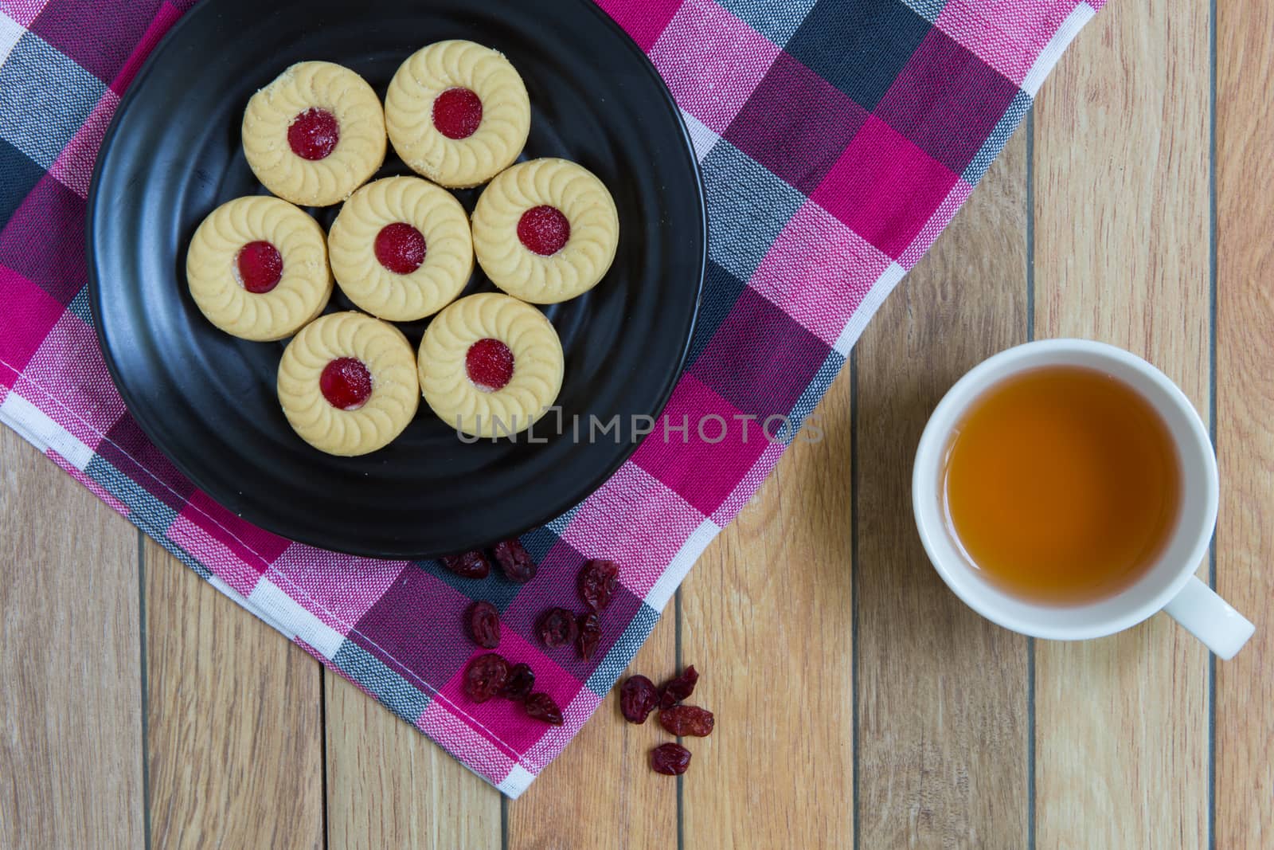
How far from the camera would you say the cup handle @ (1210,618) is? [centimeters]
36.2 centimeters

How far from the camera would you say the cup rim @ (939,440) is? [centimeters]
36.8 centimeters

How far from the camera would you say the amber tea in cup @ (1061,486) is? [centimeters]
38.5 centimeters

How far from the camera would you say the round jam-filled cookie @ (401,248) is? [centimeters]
37.5 centimeters

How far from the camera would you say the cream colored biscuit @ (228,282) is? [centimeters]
37.5 centimeters

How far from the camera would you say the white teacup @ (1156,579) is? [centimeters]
37.0 centimeters

